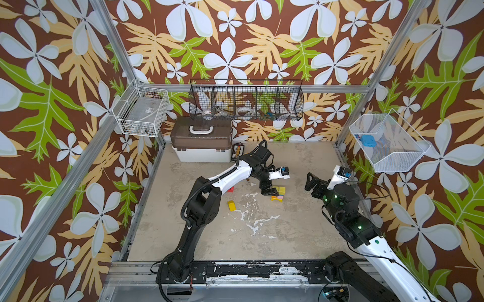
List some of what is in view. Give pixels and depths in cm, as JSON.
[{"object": "black base rail", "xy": [314, 271], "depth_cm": 75.5}, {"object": "yellow wooden block", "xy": [232, 204], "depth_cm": 93.2}, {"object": "blue object in basket", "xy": [368, 140], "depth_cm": 87.2}, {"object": "aluminium corner frame post", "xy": [370, 86], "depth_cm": 93.5}]
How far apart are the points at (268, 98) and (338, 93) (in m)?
0.385
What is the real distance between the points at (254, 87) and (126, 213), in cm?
88.5
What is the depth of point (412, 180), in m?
0.723
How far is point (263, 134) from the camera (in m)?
1.223
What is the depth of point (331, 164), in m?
1.130
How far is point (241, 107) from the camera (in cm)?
100.8
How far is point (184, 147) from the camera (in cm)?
100.7
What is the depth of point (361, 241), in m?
0.494
